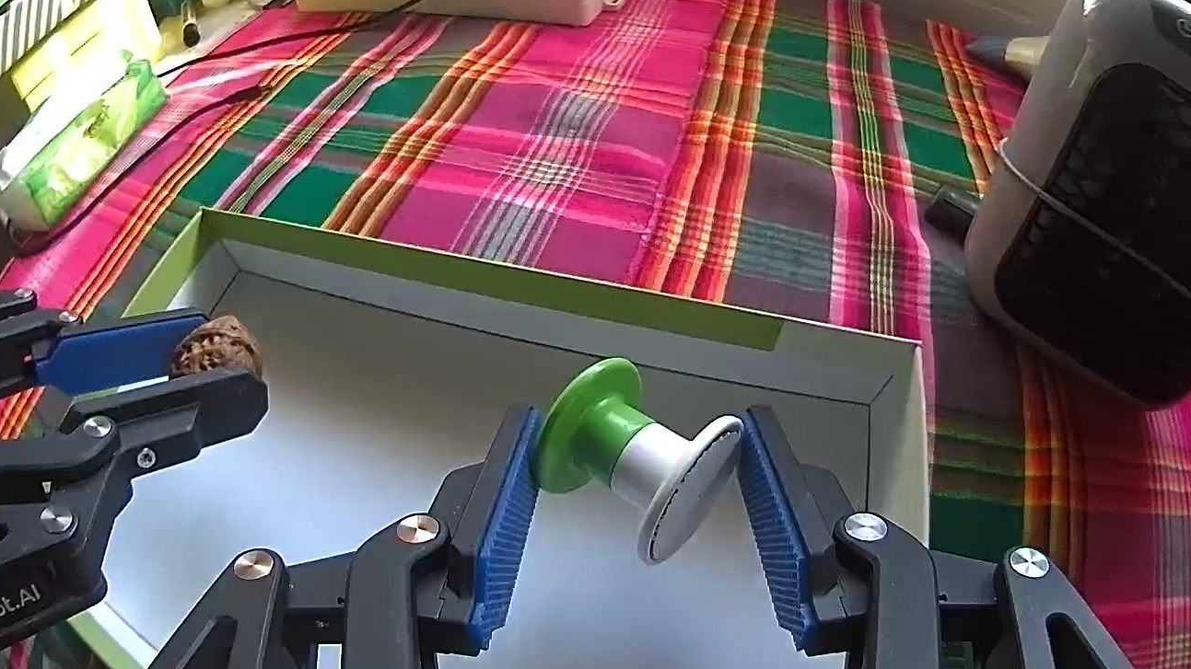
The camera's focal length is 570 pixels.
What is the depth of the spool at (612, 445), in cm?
10.9
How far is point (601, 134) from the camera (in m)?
0.238
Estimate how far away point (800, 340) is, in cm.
13.8
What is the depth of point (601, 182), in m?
0.220
